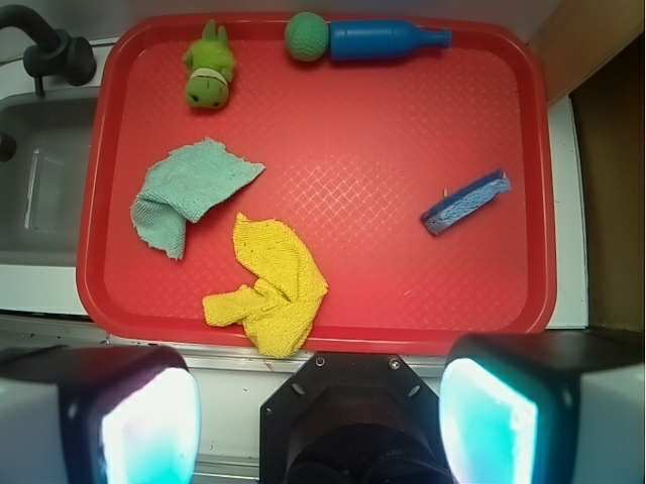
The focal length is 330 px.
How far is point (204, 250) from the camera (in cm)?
28.6
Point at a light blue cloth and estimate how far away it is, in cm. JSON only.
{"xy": [181, 191], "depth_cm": 26.6}
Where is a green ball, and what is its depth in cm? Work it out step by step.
Pixel: (306, 37)
Edge pixels: (285, 37), (328, 37)
Size in the image = 328 - 285 = 43 px
Real size: about 3.8 cm
Depth = focal length * real size / size in the image = 330 * 3.8 / 43 = 29.2 cm
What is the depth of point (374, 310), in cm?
27.7
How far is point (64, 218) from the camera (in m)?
0.30
